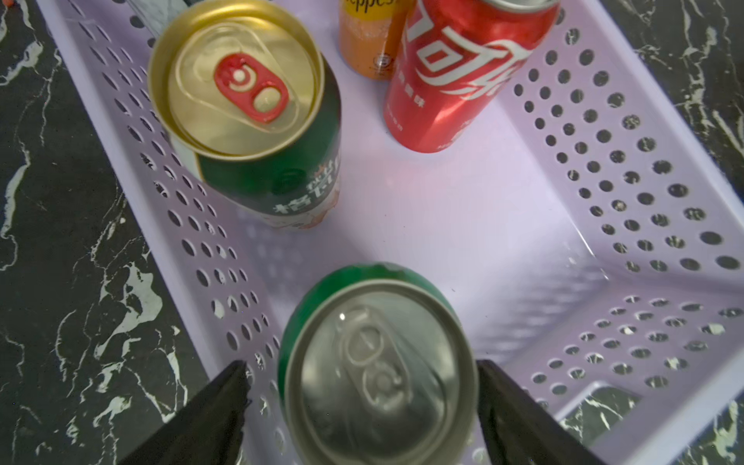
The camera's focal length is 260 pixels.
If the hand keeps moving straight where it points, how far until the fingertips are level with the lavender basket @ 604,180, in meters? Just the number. 0.112
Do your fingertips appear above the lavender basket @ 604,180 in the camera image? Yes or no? No.
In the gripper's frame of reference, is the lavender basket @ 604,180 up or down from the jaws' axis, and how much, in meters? up by 0.033
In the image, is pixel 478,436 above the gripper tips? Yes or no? No.
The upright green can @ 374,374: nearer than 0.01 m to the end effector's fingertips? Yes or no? No.
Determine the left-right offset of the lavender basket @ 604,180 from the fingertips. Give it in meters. right by 0.167
